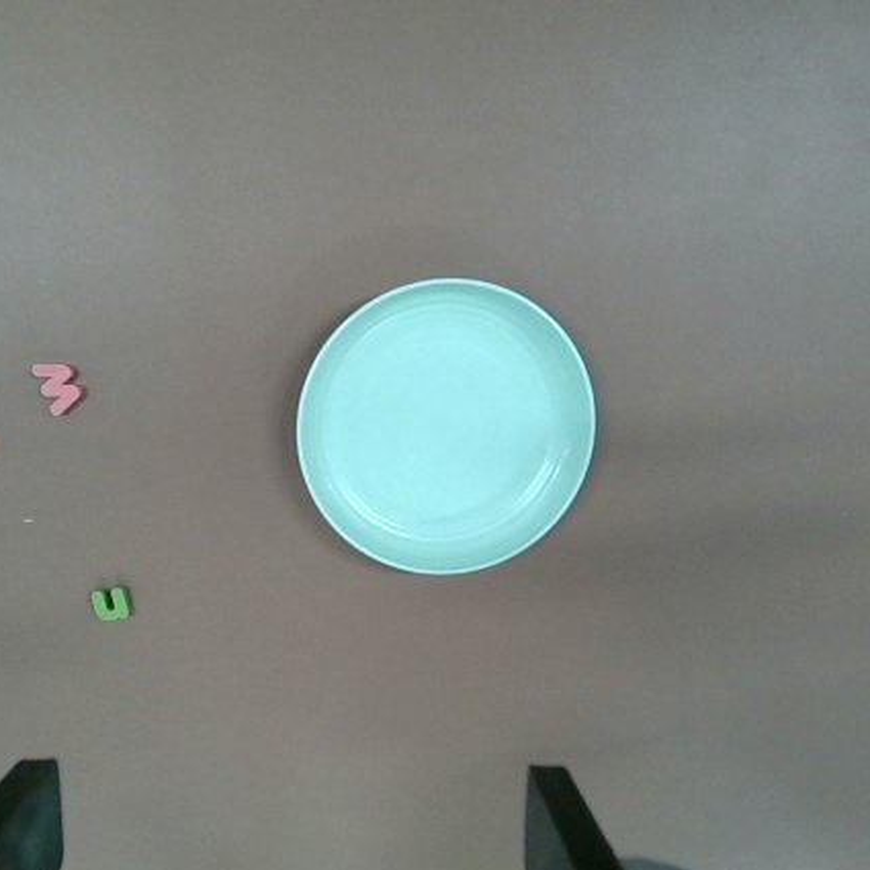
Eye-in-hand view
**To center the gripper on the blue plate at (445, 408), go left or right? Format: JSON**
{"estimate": "right"}

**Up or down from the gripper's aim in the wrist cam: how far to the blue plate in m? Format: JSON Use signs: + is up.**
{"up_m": 0.074}

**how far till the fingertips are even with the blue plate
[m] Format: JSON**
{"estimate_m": 0.387}

